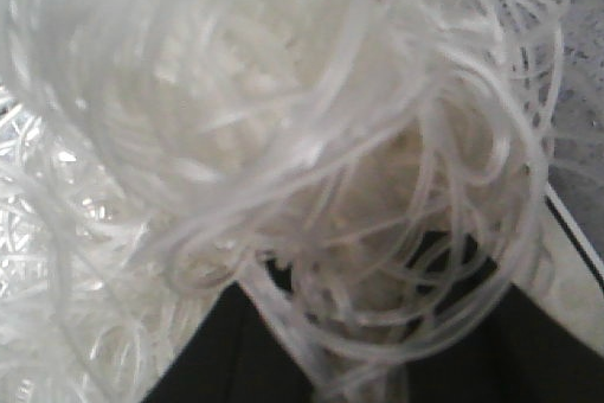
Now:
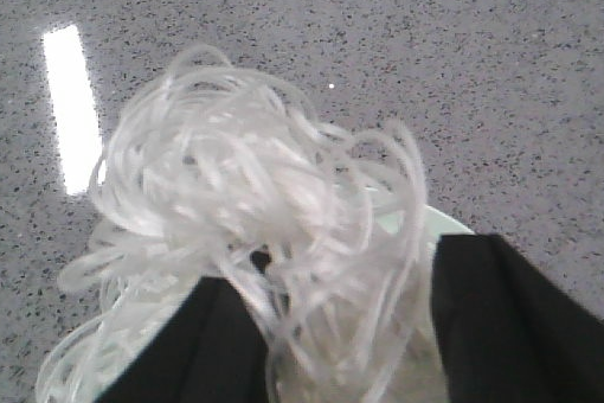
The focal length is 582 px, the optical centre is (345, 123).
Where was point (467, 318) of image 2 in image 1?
on the gripper
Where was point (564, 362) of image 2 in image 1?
on the gripper
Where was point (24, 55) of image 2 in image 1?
out of view
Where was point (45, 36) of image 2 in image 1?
out of view
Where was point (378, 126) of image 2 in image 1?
out of view
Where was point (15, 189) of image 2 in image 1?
out of view
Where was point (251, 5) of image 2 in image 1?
out of view
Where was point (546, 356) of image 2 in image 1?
on the gripper
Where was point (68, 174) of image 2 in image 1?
out of view
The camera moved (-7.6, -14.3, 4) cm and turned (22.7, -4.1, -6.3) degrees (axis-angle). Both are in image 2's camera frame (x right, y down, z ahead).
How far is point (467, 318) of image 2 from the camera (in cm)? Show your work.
Match in image 1: it moves with the camera, so can't triangulate
Estimated depth ≈ 8.8 cm
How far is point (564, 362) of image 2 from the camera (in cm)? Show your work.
Match in image 1: it moves with the camera, so can't triangulate
Estimated depth ≈ 7.3 cm
